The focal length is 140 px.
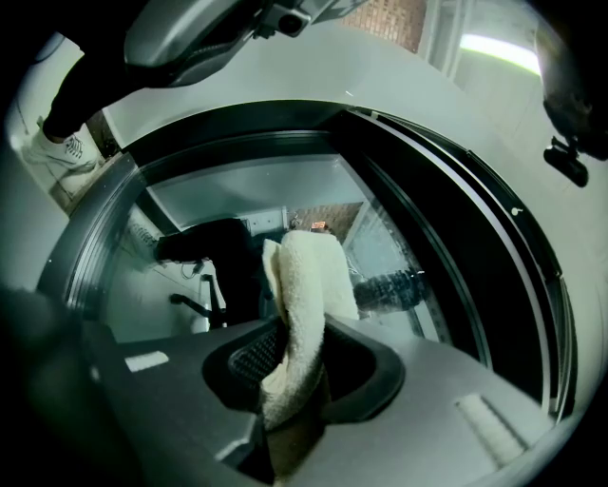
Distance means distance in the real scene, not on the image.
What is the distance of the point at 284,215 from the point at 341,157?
63.35 inches

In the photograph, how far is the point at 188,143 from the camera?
0.332m

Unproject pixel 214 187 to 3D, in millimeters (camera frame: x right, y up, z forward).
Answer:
(-376, 232, 513)

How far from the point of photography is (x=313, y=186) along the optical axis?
0.636m

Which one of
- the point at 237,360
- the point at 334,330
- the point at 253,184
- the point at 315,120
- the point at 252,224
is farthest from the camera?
the point at 252,224

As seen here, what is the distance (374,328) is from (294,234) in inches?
3.07

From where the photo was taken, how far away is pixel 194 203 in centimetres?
54.4

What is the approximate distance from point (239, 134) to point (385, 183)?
17.80 inches

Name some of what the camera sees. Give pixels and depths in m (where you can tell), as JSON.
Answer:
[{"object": "folded white cloth", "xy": [307, 280], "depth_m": 0.092}, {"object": "window glass", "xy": [237, 191]}]

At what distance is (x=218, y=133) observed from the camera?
0.345 metres

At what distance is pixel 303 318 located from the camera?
8.0cm

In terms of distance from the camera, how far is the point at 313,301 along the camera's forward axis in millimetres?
87

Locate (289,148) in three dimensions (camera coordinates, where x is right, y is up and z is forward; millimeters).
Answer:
(-57, 337, 453)

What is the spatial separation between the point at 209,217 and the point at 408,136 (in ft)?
2.780

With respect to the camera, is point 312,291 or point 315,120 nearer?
point 312,291

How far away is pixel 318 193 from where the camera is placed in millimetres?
679

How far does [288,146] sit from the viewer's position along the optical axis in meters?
0.446

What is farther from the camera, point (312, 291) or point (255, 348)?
point (312, 291)
